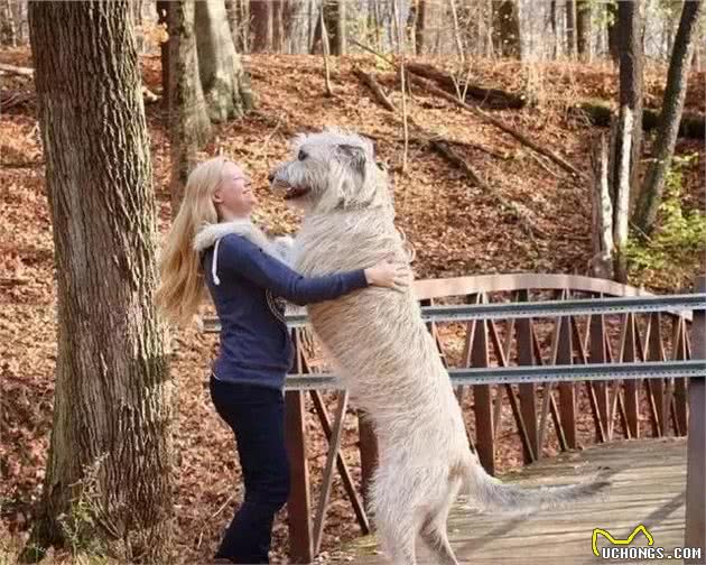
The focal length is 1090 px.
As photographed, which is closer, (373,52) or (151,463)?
(151,463)

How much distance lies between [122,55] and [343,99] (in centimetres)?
1210

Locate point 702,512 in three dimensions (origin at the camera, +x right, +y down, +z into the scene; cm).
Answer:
(129, 85, 403)

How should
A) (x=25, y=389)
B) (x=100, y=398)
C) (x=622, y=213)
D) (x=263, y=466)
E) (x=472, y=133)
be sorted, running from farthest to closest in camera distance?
1. (x=472, y=133)
2. (x=622, y=213)
3. (x=25, y=389)
4. (x=100, y=398)
5. (x=263, y=466)

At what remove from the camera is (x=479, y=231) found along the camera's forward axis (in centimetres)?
1459

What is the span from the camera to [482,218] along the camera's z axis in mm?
14930

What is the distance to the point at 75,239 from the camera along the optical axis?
4941 millimetres

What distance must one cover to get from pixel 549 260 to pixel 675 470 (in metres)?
7.90

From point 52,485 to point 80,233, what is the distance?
1.24 metres

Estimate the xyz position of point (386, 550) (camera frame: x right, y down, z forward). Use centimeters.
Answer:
(12, 97, 395)

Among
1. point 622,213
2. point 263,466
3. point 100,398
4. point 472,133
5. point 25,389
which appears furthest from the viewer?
point 472,133

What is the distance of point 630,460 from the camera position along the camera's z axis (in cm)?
718

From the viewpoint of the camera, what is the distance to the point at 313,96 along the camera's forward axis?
54.9 feet

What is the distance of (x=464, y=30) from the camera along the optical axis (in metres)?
20.4

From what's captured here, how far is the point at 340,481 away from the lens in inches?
333

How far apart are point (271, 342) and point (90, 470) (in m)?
1.27

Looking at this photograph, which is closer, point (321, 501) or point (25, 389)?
point (321, 501)

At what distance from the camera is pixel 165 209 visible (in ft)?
40.3

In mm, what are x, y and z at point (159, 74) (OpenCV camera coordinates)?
(-2948, -3170, 16672)

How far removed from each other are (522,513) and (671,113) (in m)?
12.1

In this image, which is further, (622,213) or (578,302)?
(622,213)

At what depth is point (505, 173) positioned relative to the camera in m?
16.2

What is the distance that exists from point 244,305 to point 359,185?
609 mm
